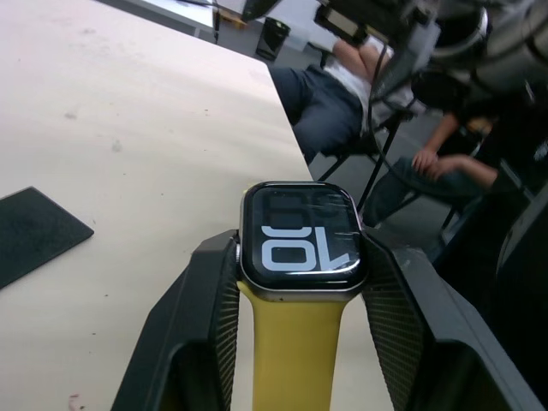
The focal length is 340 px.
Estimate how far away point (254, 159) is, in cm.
37.7
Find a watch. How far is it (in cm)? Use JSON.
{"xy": [303, 265], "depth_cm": 8.5}
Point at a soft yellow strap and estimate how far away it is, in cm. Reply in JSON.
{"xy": [295, 333], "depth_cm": 8.8}
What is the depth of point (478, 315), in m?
0.062
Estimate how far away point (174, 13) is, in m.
0.830
